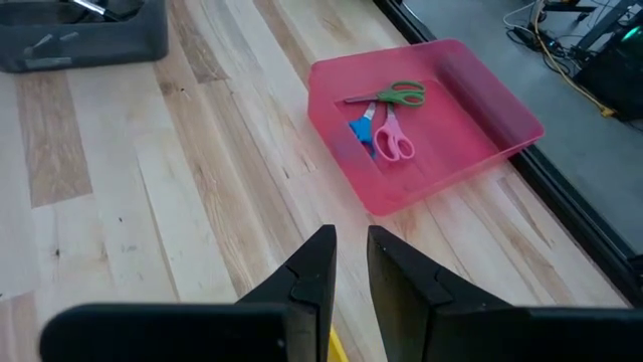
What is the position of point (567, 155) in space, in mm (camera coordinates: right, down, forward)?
(1501, -168, 1978)

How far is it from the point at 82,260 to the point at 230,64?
0.287 m

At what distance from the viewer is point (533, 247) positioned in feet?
1.298

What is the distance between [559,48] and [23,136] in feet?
10.925

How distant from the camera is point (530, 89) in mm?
2258

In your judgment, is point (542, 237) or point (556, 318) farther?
point (542, 237)

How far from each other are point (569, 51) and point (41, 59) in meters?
3.311

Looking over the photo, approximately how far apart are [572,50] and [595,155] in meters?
1.064

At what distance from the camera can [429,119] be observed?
1.534 ft

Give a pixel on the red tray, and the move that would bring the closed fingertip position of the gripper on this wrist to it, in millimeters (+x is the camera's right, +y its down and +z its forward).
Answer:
(482, 91), offset (220, -150, 355)

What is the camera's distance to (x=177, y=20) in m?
0.456

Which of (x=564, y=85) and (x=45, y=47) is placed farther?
(x=564, y=85)

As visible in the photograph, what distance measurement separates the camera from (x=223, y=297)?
11.27 inches

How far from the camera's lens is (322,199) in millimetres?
361

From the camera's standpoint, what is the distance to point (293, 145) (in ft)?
1.283

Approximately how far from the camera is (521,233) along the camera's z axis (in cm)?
40.2

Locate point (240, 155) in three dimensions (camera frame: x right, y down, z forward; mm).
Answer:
(-91, -31, 365)

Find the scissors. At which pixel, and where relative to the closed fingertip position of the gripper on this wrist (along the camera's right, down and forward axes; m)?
(387, 123), offset (0.076, -0.097, 0.320)

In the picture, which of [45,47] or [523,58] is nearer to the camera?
[45,47]
